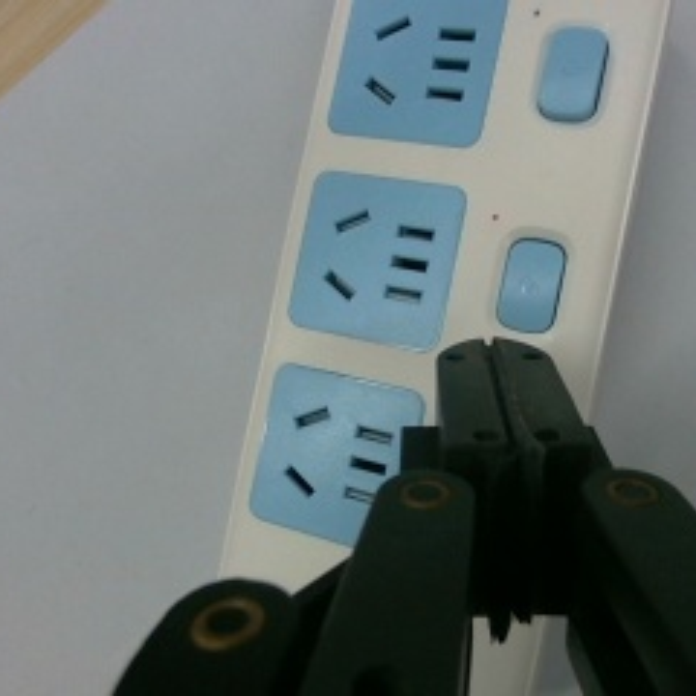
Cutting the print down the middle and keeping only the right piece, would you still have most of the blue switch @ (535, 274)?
Yes.
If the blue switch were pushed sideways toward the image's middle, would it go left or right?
Left.
